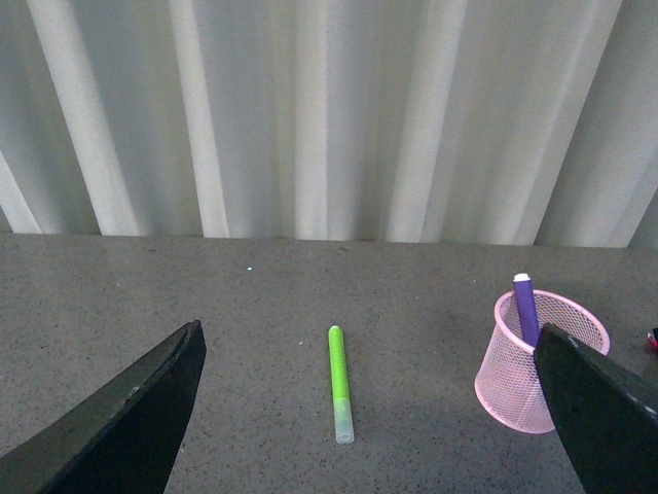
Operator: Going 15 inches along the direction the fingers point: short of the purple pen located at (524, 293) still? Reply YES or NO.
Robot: NO
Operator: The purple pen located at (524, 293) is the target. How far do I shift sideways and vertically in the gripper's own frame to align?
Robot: The alignment correction needed for the purple pen located at (524, 293) in gripper coordinates is 169 millimeters to the right and 147 millimeters down.
